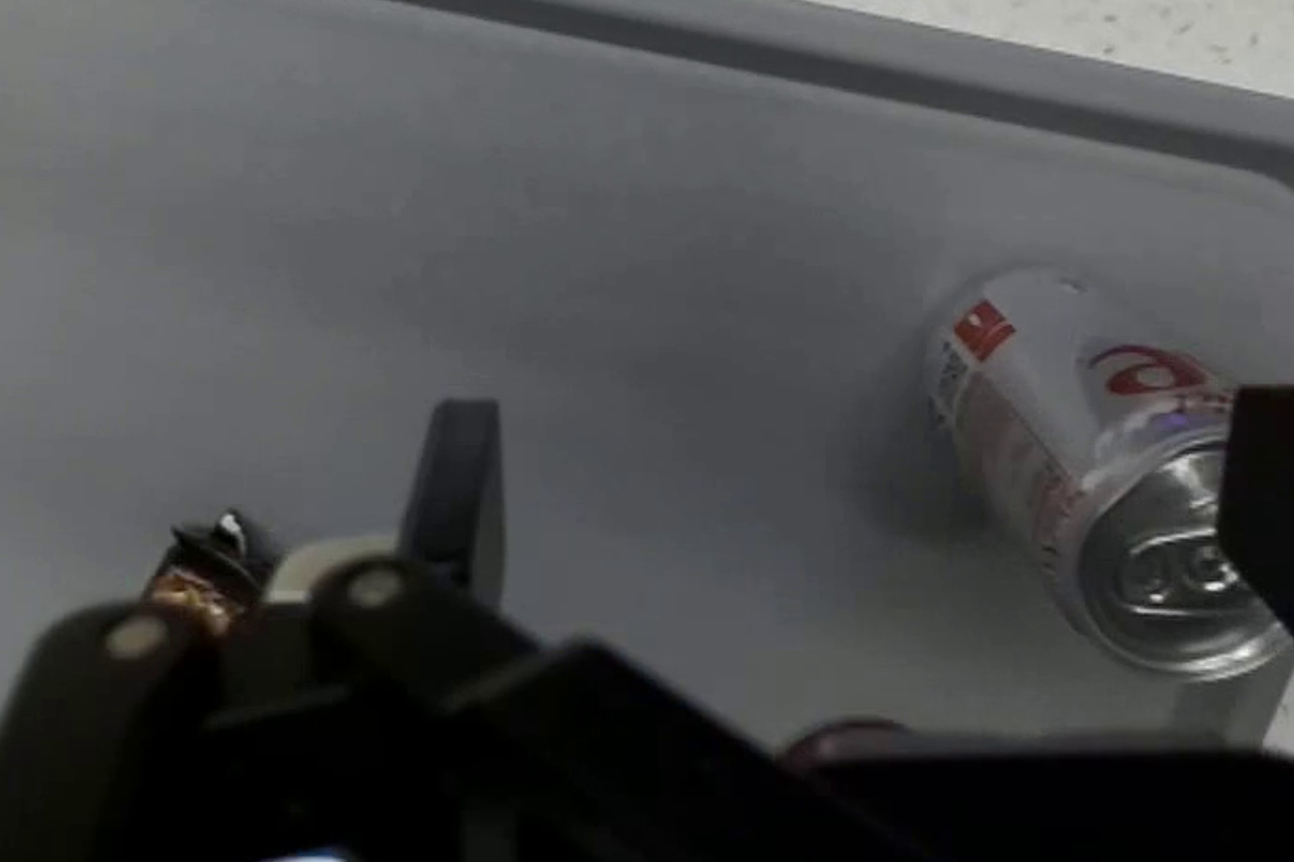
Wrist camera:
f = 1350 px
If you had to point to where the silver can at <1078, 408> isn't, would you point right or left of centre?
Answer:
left
Suppose I mirror this picture across its vertical axis. Would the silver can at <1078, 408> then appear on the left or right?
Answer:
left
If you cut the picture in two and binned the half with the part of the grey tray at <240, 168>, which half, right or left, did you bin?
Answer:
left
